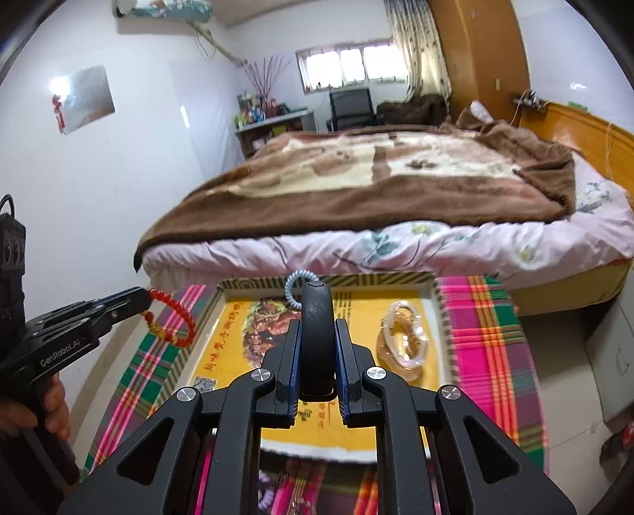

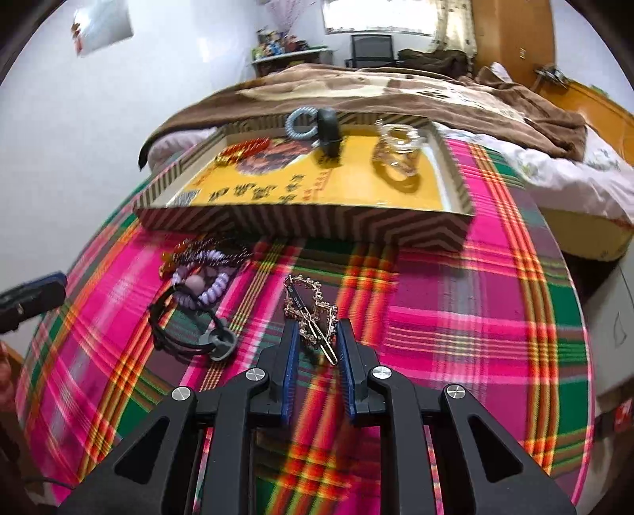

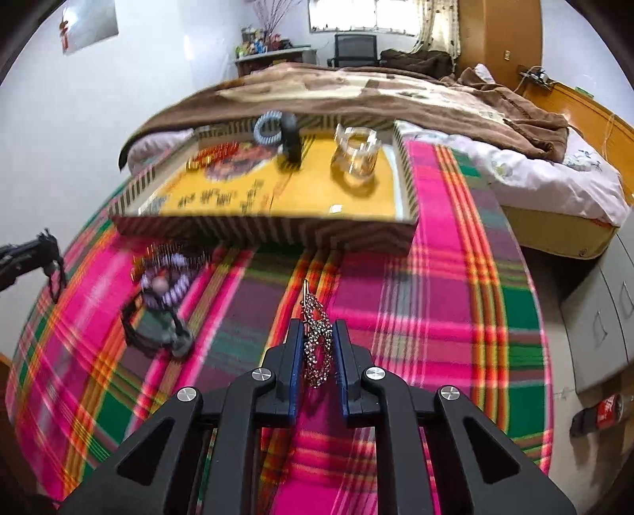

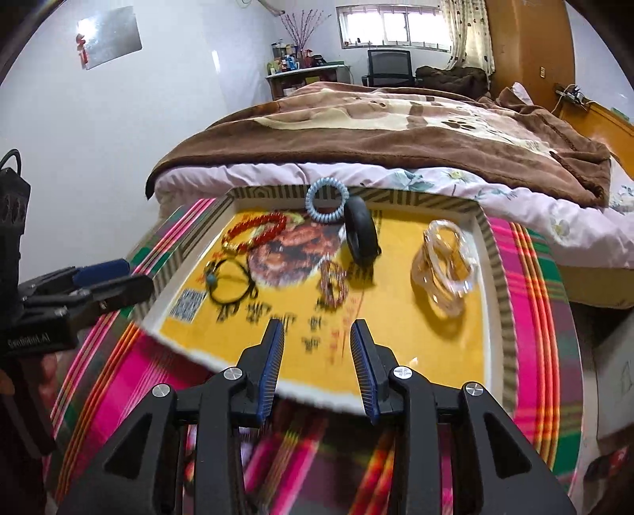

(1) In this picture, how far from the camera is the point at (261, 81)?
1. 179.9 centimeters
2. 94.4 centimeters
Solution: 1. 179.9 centimeters
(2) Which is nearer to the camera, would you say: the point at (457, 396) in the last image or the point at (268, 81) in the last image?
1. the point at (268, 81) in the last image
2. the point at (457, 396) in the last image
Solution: 2. the point at (457, 396) in the last image
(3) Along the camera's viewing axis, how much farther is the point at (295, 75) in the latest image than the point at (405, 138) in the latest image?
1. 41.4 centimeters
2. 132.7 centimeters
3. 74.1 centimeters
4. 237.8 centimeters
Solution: 2. 132.7 centimeters
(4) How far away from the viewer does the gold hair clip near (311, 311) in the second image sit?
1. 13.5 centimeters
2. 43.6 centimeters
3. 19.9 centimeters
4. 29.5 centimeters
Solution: 1. 13.5 centimeters
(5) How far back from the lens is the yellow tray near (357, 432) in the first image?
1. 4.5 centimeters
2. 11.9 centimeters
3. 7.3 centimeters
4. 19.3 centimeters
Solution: 4. 19.3 centimeters
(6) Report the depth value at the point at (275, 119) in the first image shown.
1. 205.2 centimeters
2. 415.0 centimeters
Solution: 1. 205.2 centimeters
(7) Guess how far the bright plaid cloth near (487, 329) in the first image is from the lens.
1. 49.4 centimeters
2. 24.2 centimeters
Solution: 2. 24.2 centimeters
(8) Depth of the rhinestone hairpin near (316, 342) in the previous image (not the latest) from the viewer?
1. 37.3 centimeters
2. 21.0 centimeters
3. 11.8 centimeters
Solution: 3. 11.8 centimeters
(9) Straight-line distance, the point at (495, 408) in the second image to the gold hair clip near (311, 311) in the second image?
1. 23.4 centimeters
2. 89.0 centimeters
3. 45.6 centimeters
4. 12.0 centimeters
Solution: 4. 12.0 centimeters
